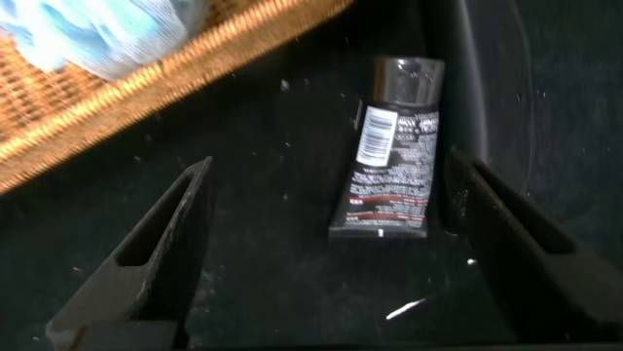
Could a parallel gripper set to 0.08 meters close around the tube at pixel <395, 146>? Yes
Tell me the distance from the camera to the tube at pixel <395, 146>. 0.196 meters
